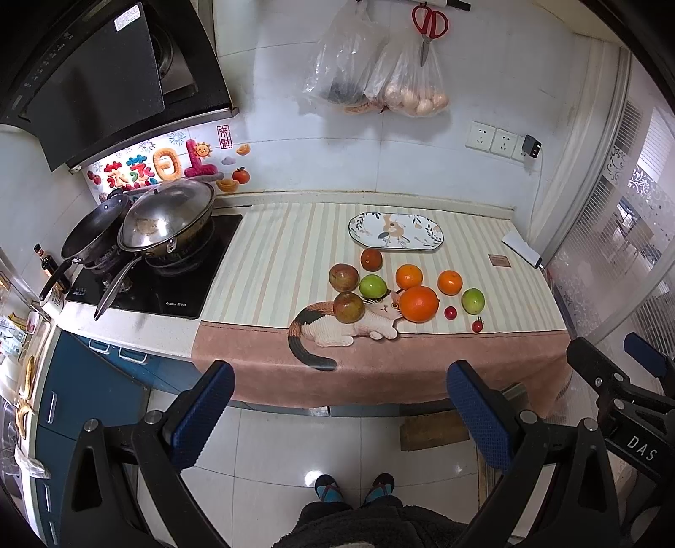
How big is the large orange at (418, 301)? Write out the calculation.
Actual size ≈ 7.8 cm
Edges: (418, 285), (418, 322)
Size in pixels = 322 − 285 = 37 px
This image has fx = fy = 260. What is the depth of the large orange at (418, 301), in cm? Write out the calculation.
Distance = focal length × actual size ÷ size in pixels = 260 × 7.8 ÷ 37 = 54.8 cm
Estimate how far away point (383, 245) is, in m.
0.697
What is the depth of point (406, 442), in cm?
92.9
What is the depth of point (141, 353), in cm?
52.3
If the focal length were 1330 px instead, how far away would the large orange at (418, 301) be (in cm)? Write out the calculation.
Distance = focal length × actual size ÷ size in pixels = 1330 × 7.8 ÷ 37 = 280.4 cm
